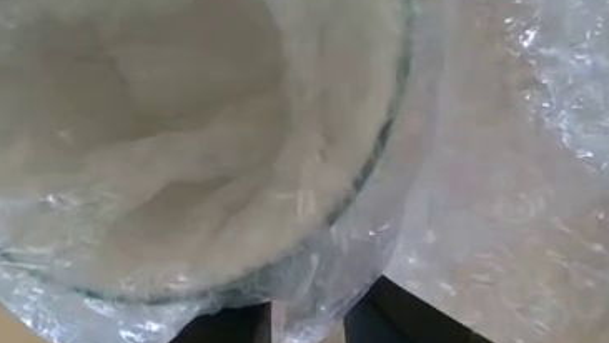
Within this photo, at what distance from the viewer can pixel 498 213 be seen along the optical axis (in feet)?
0.605

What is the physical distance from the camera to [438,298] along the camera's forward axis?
0.626ft

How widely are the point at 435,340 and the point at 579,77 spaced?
13.4cm

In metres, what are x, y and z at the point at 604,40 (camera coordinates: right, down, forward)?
(0.091, -0.039, 0.174)

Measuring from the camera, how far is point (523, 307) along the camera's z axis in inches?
7.41

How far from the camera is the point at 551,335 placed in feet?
0.620

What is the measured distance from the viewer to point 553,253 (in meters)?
0.185

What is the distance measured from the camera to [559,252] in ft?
0.605

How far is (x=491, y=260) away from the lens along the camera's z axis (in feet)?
0.614

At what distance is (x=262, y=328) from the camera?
7.5 centimetres

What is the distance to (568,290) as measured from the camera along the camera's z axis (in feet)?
0.610

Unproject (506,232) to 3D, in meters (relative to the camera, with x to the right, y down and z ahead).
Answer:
(0.067, 0.020, 0.185)

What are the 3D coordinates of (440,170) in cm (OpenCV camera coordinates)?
(4.4, 0.0, 18.4)
